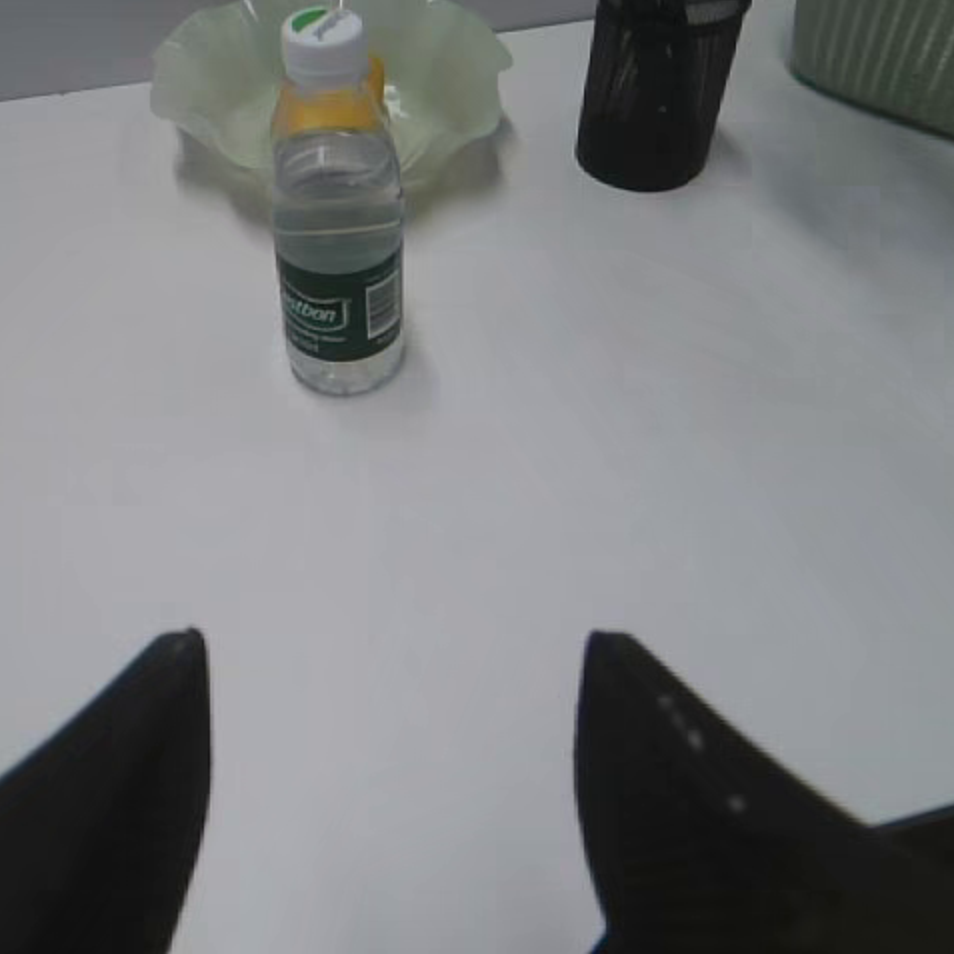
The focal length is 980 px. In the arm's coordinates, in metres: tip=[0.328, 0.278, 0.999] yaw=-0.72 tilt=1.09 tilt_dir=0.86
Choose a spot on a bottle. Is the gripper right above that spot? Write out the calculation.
Bottle: at (339, 193)
Spot straight below the gripper: below the picture
Error right in the picture ≈ -0.018 m
Error up in the picture ≈ 0.281 m
Picture right, in the arm's axes = (cos(yaw), sin(yaw)) = (cos(-0.72), sin(-0.72)) = (0.752, -0.659)
Picture up, in the arm's axes = (-sin(yaw), cos(yaw)) = (0.659, 0.752)
Move = error right · picture right + error up · picture up = -0.018 · (0.752, -0.659) + 0.281 · (0.659, 0.752) = (0.172, 0.223) m
New position = tip + move = (0.328, 0.278) + (0.172, 0.223) = (0.500, 0.501) m
Length of the move = √(0.172² + 0.223²) = 0.282 m
Lined up (within 0.02 m)? 0.282 ≥ 0.02, so no
